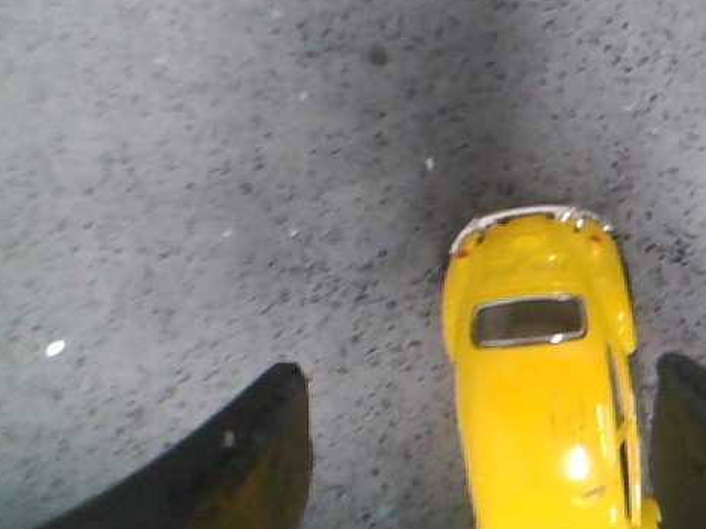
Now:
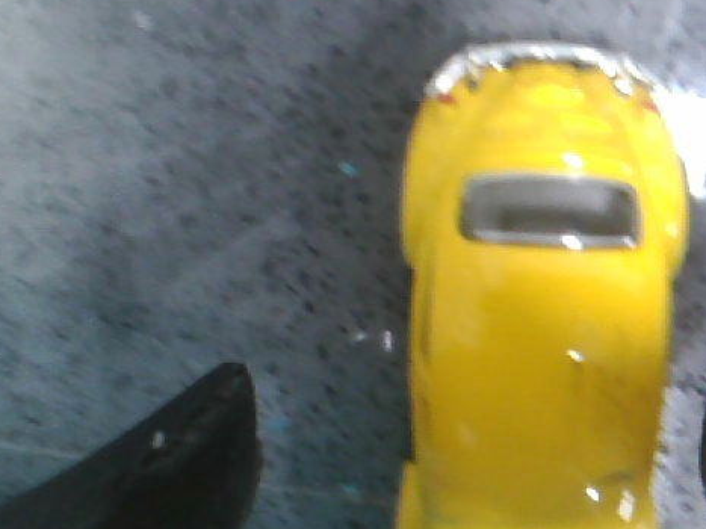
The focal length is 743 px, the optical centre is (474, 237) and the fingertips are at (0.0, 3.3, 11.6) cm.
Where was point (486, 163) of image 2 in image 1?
[486, 295]
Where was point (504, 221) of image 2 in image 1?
[501, 332]
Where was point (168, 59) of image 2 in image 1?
[281, 278]
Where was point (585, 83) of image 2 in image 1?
[551, 229]
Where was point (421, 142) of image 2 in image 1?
[449, 287]
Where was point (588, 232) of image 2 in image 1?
[556, 330]
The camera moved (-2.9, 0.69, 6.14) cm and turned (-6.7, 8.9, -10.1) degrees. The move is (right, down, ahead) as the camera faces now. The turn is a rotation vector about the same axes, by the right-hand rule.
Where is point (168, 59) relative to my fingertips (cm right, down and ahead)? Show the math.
Match in image 1: (281, 278)
Lens distortion: small
Without the rotation = (281, 278) rotated by (6.7, -8.9, 10.1) degrees = (155, 144)
Parallax in y = 144 - 59 = 85 px
Pixels from centre = 144 - 237 = -93 px
Depth = (focal length * move down - pixels from centre * move ahead) / parallax = (743 * 0.69 - (-93) * 6.14) / 85 = (512.67 - (-571.02)) / 85 = 1083.69 / 85 = 12.7 cm
Right of the camera = (x - centre x) * depth / focal length = (168 - 474) * 12.7 / 743 = -5.2 cm
Down from the camera = (y - centre y) * depth / focal length = (59 - 237) * 12.7 / 743 = -3.0 cm
From the fingertips = (right, down, depth) - fingertips = (-5.2, -3.0, 12.7) - (0.0, 3.3, 11.6) = (-5.2, -6.3, 1.1) cm
Would closing now pinch that exact spot? no
